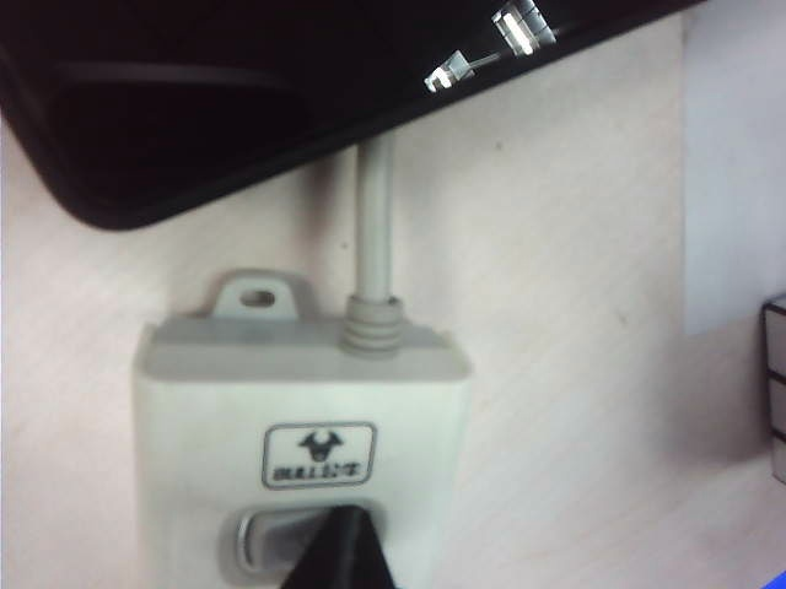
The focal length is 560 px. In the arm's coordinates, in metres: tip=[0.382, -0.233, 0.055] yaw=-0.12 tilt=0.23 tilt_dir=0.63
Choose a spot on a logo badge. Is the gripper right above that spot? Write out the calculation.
Logo badge: at (319, 457)
Where the gripper would land: (347, 505)
Gap right in the picture ≈ -0.004 m
Gap up in the picture ≈ 0.011 m
Picture right, in the arm's axes = (cos(yaw), sin(yaw)) = (cos(-0.12), sin(-0.12)) = (0.993, -0.120)
Picture up, in the arm's axes = (-sin(yaw), cos(yaw)) = (0.120, 0.993)
Move = gap right * picture right + gap up * picture up = -0.004 * (0.993, -0.120) + 0.011 * (0.120, 0.993) = (-0.003, 0.011) m
Goal = tip + move = (0.382, -0.233) + (-0.003, 0.011) = (0.379, -0.222) m
Length of the move = sqrt((-0.003)^2 + 0.011^2) = 0.011 m
Lined up (within 0.02 m)? 0.011 < 0.02, so yes
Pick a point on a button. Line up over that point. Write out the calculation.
Button: at (265, 540)
Where the gripper would land: (347, 505)
Gap right in the picture ≈ -0.015 m
Gap up in the picture ≈ -0.004 m
Picture right, in the arm's axes = (cos(yaw), sin(yaw)) = (cos(-0.12), sin(-0.12)) = (0.993, -0.120)
Picture up, in the arm's axes = (-sin(yaw), cos(yaw)) = (0.120, 0.993)
Move = gap right * picture right + gap up * picture up = -0.015 * (0.993, -0.120) + (-0.004) * (0.120, 0.993) = (-0.015, -0.002) m
Goal = tip + move = (0.382, -0.233) + (-0.015, -0.002) = (0.367, -0.235) m
Length of the move = sqrt((-0.015)^2 + (-0.002)^2) = 0.015 m
Lined up already (within 0.02 m)? 0.015 < 0.02, so yes
